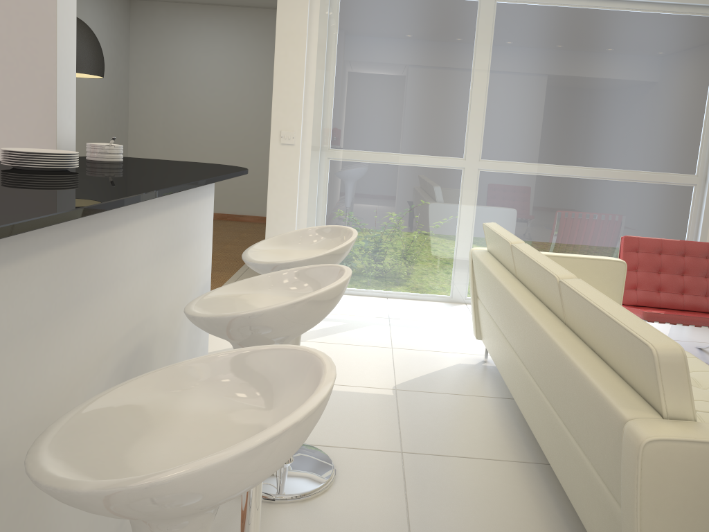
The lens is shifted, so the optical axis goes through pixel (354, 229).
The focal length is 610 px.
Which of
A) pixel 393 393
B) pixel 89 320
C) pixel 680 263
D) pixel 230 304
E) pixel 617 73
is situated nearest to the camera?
pixel 89 320

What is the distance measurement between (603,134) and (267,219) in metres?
2.95

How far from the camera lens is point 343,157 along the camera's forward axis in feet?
17.3

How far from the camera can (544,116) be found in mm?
5198

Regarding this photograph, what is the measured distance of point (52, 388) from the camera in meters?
1.25

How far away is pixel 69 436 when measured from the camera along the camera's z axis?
919 millimetres

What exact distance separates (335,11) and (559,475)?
13.3 feet

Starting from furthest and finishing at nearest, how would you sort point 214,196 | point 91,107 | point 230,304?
point 214,196
point 91,107
point 230,304

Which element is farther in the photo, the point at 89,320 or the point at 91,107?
the point at 91,107

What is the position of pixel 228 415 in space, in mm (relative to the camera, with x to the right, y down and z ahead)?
(-211, 312, 1030)

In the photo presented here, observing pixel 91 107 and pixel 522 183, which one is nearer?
pixel 522 183

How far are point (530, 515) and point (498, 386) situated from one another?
127 centimetres

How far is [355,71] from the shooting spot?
519 centimetres

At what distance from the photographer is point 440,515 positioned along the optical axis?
7.54ft

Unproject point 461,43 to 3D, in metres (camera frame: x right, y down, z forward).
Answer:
(0.90, -1.56, 5.13)

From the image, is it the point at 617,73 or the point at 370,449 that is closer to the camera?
the point at 370,449

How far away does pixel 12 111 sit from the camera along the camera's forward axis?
240 cm

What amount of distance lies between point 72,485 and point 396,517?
177 centimetres

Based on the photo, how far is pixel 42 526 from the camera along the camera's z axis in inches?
49.2

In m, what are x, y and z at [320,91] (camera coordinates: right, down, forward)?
(-0.28, -1.17, 5.16)

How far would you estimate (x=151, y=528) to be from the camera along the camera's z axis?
89 centimetres

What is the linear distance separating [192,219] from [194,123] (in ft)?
24.8

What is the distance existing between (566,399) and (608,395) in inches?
16.3
